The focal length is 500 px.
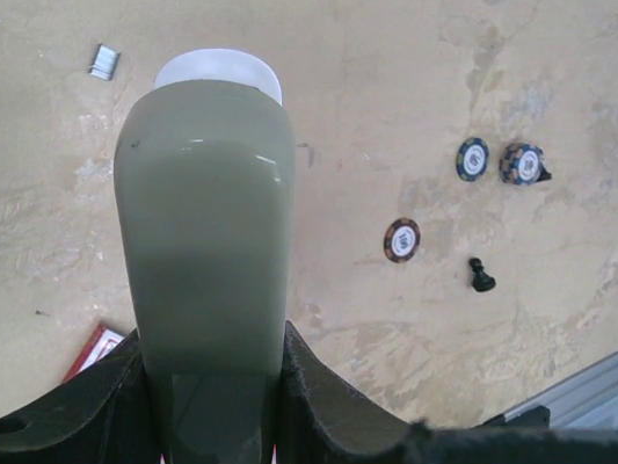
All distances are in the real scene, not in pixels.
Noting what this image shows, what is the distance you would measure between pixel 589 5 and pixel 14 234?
1.821ft

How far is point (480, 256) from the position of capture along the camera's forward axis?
51.5 centimetres

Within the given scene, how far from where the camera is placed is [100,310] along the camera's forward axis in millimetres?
314

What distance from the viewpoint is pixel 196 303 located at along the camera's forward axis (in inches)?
3.21

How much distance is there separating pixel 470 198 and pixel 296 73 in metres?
0.220

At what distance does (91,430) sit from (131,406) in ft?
0.076

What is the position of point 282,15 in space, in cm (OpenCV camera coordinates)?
(-1.9, -14.8, 34.5)

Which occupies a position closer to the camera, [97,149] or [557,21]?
[97,149]

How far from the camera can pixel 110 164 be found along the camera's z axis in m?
0.300

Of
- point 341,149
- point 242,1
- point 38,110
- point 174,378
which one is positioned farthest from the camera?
point 341,149

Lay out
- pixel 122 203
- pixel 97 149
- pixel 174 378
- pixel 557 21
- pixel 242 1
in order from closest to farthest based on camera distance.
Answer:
pixel 122 203 < pixel 174 378 < pixel 97 149 < pixel 242 1 < pixel 557 21

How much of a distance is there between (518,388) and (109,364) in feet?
1.977

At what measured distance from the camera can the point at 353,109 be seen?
1.293 ft

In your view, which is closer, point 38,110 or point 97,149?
point 38,110

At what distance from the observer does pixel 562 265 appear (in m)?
0.599

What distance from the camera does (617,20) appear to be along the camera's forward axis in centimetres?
55.4

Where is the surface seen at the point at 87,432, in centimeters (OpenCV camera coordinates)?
(-3.1, 2.8, 6.5)

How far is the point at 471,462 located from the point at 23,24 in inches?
12.22

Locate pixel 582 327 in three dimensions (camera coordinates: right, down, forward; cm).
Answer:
(33.4, 11.9, 65.3)

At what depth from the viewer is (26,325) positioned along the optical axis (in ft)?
0.953

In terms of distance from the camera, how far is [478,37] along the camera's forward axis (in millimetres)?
451

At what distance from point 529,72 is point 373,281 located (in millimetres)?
249
